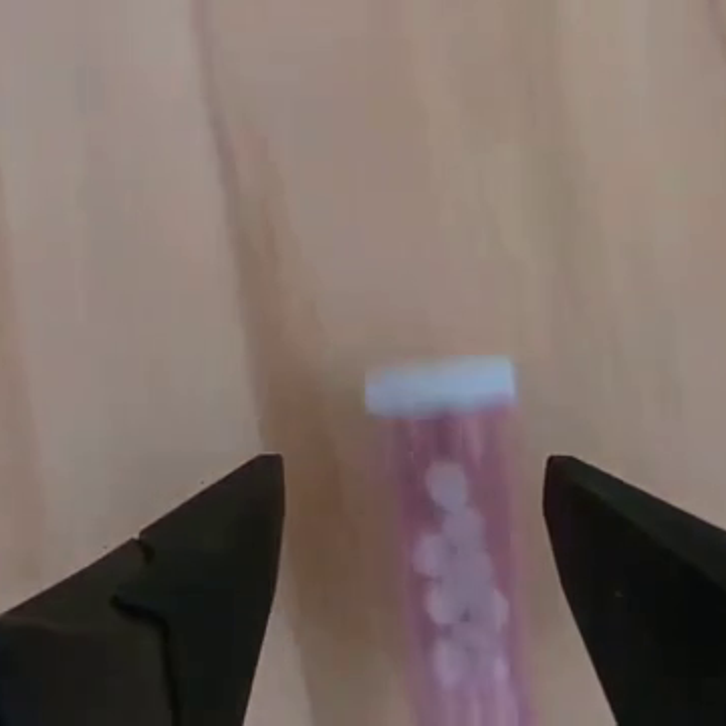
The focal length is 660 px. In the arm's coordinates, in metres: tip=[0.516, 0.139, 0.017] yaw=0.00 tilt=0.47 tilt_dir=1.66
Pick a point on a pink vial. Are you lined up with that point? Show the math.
Pink vial: at (450, 519)
Going straight down, the gripper lands at: (423, 471)
Error right in the picture ≈ 0.006 m
Error up in the picture ≈ -0.009 m
Picture right, in the arm's axes = (cos(yaw), sin(yaw)) = (cos(0.00), sin(0.00)) = (1.000, 0.000)
Picture up, in the arm's axes = (-sin(yaw), cos(yaw)) = (0.000, 1.000)
Move = error right · picture right + error up · picture up = 0.006 · (1.000, 0.000) + (-0.009) · (0.000, 1.000) = (0.006, -0.009) m
New position = tip + move = (0.516, 0.139) + (0.006, -0.009) = (0.522, 0.130) m
Distance to move = √(0.006² + (-0.009)²) = 0.011 m
Lined up (within 0.02 m)? 0.011 < 0.02, so yes
